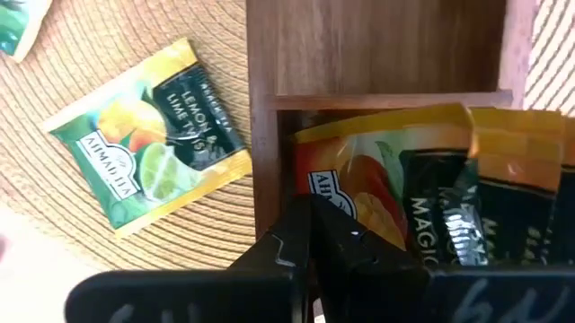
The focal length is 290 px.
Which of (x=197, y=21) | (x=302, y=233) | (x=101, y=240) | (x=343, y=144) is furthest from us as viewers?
(x=101, y=240)

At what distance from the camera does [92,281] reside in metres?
0.035

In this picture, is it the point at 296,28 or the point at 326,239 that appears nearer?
the point at 326,239

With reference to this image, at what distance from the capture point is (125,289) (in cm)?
3.5

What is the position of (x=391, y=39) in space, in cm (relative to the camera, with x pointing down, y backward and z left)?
(-4.9, -11.9, -4.3)

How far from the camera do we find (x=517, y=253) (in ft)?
0.252

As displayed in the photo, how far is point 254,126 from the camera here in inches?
4.11

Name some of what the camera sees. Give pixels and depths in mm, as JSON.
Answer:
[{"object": "green-and-yellow sachet", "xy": [147, 135], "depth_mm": 134}, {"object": "orange-and-black sachet", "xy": [346, 179], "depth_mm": 99}]

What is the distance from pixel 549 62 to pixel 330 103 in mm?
105

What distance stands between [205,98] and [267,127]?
0.043 meters

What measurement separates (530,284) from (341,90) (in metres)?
0.097

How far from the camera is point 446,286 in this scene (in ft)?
0.116

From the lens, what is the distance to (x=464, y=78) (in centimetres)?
11.7

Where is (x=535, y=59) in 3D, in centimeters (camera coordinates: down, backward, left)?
(-4.3, -12.6, -10.9)

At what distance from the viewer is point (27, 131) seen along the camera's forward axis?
137 millimetres

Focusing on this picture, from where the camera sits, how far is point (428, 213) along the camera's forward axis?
85 mm

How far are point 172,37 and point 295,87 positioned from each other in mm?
60

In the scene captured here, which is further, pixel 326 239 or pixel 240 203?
pixel 240 203
